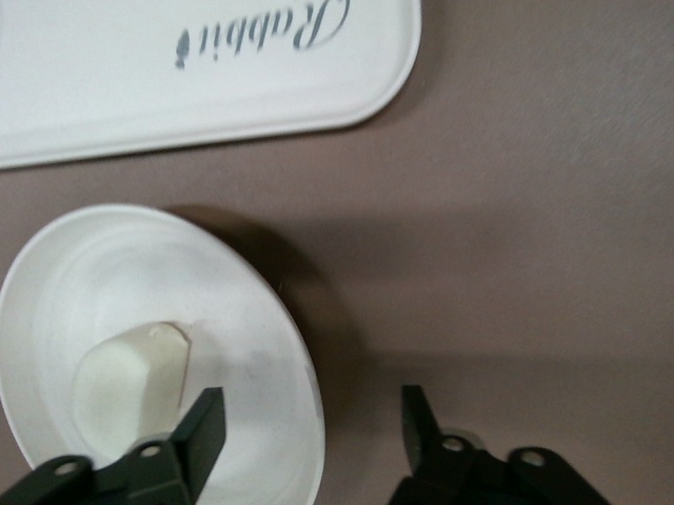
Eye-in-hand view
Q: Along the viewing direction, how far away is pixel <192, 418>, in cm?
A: 13.0
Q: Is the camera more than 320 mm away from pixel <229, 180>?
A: no
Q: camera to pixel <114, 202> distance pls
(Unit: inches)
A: 8.7
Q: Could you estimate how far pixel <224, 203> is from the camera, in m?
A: 0.201
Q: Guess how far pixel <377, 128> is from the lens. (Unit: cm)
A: 17.3
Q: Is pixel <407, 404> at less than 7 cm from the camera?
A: no
